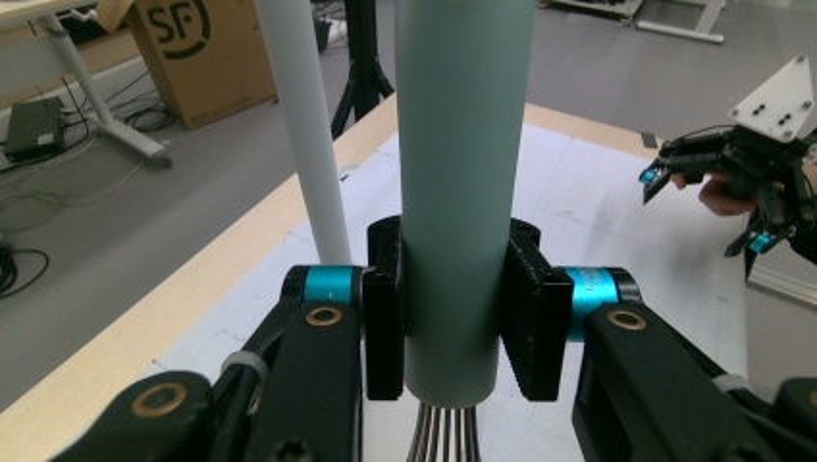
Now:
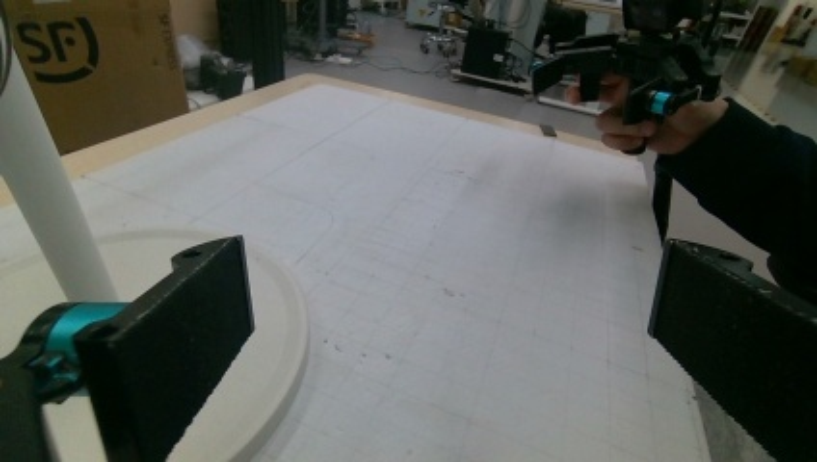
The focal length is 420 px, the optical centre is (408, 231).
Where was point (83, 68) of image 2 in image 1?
[199, 42]
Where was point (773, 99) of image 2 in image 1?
out of view
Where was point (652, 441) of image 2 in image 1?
out of view
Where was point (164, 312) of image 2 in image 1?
on the gripper
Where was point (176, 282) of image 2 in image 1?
on the gripper
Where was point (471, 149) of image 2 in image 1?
[577, 181]
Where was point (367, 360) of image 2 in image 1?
[514, 402]
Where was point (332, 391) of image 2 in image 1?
[496, 425]
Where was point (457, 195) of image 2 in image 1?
[567, 241]
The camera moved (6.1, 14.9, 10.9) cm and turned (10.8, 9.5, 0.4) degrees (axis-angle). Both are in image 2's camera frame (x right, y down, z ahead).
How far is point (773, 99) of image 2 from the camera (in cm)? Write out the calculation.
Same point in image 1: out of view, so can't triangulate
Estimated depth ≈ 356.6 cm
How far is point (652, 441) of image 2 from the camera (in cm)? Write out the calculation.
Same point in image 1: out of view, so can't triangulate
Estimated depth ≈ 22.3 cm
